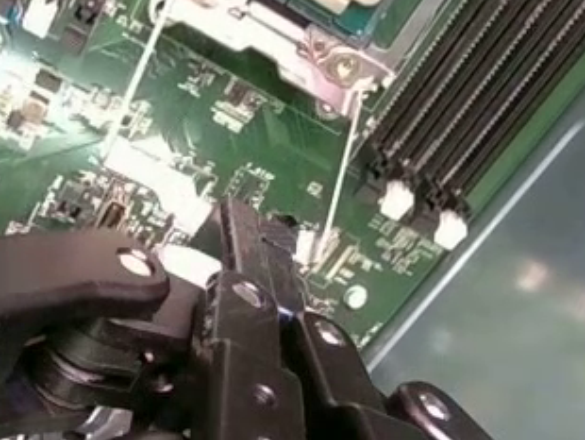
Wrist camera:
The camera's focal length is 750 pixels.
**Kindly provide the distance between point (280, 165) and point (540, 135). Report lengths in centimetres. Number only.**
8

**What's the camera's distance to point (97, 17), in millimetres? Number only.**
210

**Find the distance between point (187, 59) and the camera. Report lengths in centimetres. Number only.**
22

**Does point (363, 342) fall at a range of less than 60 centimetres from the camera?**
Yes

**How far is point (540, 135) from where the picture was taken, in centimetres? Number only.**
24

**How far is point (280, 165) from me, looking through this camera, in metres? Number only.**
0.24

